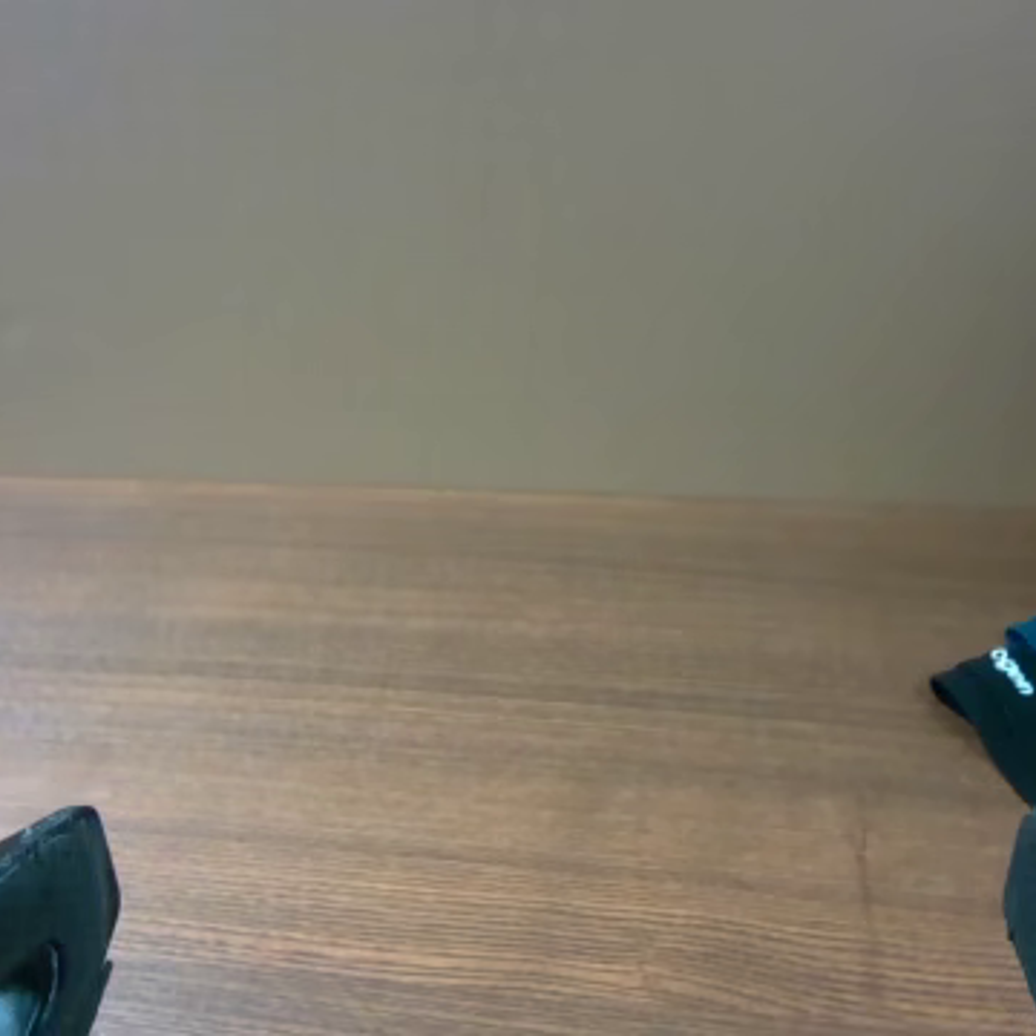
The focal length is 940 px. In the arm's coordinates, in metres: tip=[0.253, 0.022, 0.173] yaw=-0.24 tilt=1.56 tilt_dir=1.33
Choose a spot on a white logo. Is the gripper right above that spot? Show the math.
White logo: at (1002, 657)
Going straight down, the gripper lands: below the image
Offset right in the image ≈ 0.190 m
Offset up in the image ≈ 0.288 m
Image right, in the arm's axes = (cos(yaw), sin(yaw)) = (cos(-0.24), sin(-0.24)) = (0.971, -0.238)
Image up, in the arm's axes = (-sin(yaw), cos(yaw)) = (0.238, 0.971)
Move = offset right * image right + offset up * image up = 0.190 * (0.971, -0.238) + 0.288 * (0.238, 0.971) = (0.253, 0.234) m
Target = tip + move = (0.253, 0.022) + (0.253, 0.234) = (0.506, 0.256) m
Distance to move = sqrt(0.253^2 + 0.234^2) = 0.345 m
Lined up (within 0.02 m)? 0.345 >= 0.02, so no
